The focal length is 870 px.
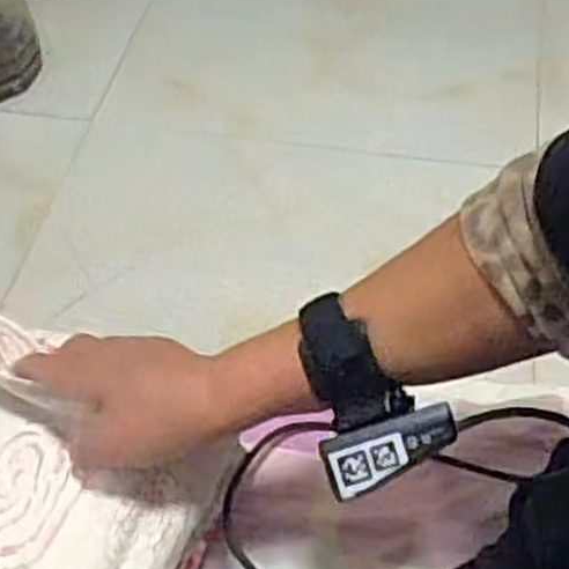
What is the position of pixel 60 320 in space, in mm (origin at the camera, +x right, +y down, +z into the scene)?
(-335, 50, 1327)

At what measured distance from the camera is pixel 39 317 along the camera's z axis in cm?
131.2

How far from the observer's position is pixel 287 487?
1.949 feet

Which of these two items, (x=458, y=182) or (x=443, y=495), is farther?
(x=458, y=182)

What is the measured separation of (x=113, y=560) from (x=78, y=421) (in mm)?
94

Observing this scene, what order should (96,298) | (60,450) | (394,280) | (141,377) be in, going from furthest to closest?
(96,298), (60,450), (141,377), (394,280)

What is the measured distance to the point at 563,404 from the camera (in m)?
0.617

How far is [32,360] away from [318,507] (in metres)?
0.204

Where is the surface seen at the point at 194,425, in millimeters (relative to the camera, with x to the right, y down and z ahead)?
(-45, 69, 453)

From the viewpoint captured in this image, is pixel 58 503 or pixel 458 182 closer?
pixel 58 503

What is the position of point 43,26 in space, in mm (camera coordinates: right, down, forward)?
(-471, -503, 1636)

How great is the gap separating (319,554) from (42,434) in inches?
7.29

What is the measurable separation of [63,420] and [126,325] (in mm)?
797

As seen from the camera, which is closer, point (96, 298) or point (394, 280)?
point (394, 280)

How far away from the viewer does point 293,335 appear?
450 mm

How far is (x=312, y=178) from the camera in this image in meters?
1.394

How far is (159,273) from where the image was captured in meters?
1.359

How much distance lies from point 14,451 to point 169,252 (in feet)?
2.722

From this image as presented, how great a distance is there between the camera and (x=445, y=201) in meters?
1.376

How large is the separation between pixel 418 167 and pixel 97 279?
0.537 meters

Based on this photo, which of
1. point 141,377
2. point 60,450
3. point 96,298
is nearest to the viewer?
point 141,377

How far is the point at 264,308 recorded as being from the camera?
4.537 feet

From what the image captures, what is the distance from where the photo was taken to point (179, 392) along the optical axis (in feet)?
1.523
